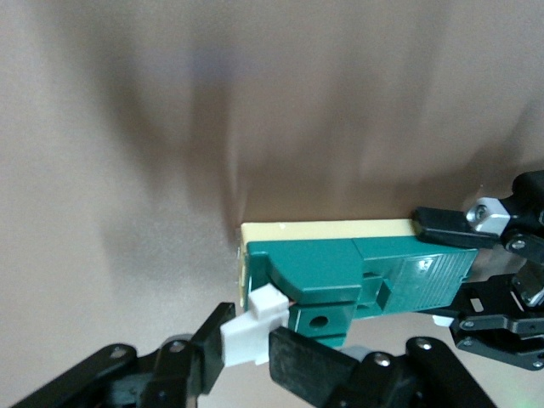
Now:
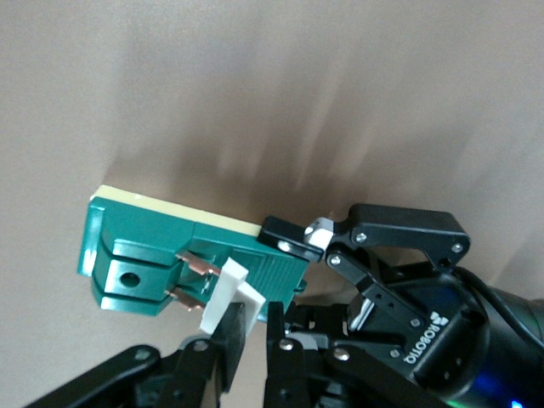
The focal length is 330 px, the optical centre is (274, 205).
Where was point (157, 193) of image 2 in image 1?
[298, 216]
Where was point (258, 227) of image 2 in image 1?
[408, 221]
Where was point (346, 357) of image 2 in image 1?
on the gripper
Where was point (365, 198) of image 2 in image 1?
[518, 160]
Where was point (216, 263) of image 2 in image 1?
[387, 276]
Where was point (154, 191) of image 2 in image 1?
[294, 215]
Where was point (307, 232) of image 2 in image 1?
[471, 218]
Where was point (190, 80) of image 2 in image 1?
[321, 87]
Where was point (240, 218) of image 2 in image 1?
[388, 217]
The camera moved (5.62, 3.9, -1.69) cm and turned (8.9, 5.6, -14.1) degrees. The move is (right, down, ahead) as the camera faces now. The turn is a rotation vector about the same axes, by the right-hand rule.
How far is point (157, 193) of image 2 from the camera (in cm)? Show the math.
Same point in image 1: (298, 216)
Lens distortion: small
Without the rotation = (298, 216) rotated by (-8.9, -5.6, 14.1) degrees = (256, 269)
Parallax in x = 256 - 157 = 99 px
Pixels from centre = 256 - 274 = -18 px
Depth = (focal length · move right - pixels from centre · move ahead) / parallax = (330 · 5.62 - (-18) · (-1.69)) / 99 = (1854.6 - 30.42) / 99 = 1824.18 / 99 = 18.4 cm
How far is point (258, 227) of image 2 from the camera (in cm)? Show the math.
Same point in image 1: (408, 221)
Lens distortion: small
Without the rotation = (408, 221) rotated by (-8.9, -5.6, 14.1) degrees = (361, 300)
Parallax in x = 361 - 258 = 103 px
Pixels from centre = 361 - 274 = 87 px
Depth = (focal length · move right - pixels from centre · move ahead) / parallax = (330 · 5.62 - 87 · (-1.69)) / 103 = (1854.6 - (-147.03)) / 103 = 2001.63 / 103 = 19.4 cm
